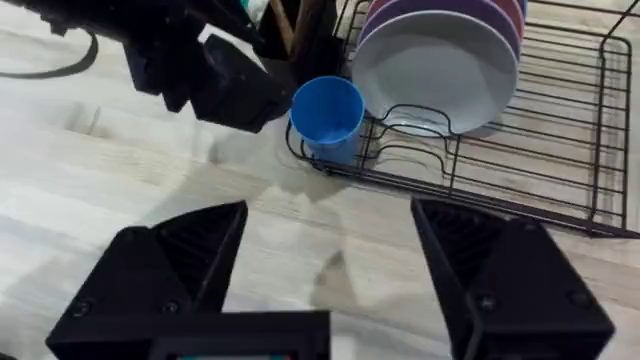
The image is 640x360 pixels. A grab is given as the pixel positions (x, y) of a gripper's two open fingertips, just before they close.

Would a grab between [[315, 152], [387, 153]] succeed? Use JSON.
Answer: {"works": false, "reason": "finger_hits_object"}

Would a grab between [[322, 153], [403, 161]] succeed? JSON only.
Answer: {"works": false, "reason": "finger_hits_object"}

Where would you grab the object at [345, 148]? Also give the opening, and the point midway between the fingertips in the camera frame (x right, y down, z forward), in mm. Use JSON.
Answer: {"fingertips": [[300, 148], [368, 138]], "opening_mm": 73, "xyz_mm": [11, -33, 390]}

